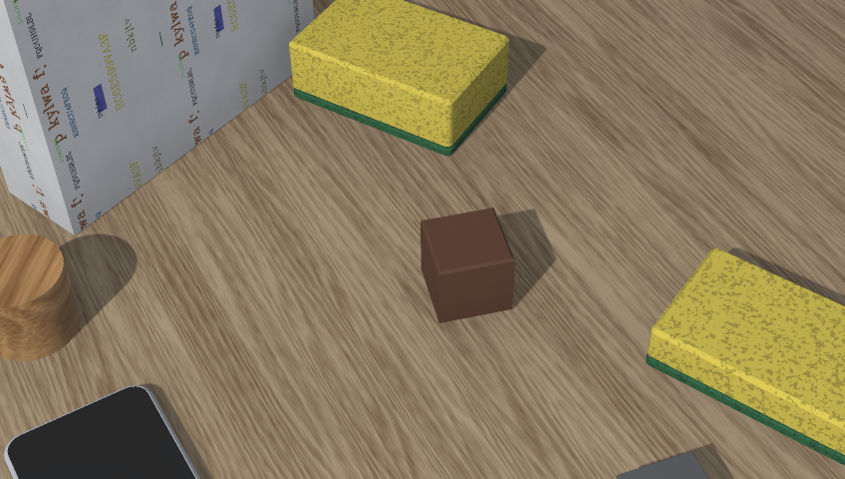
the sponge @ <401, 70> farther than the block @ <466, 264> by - 10.1 cm.
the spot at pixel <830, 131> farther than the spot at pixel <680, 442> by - 15.0 cm.
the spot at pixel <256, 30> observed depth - 72.2 cm.
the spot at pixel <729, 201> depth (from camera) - 68.9 cm.
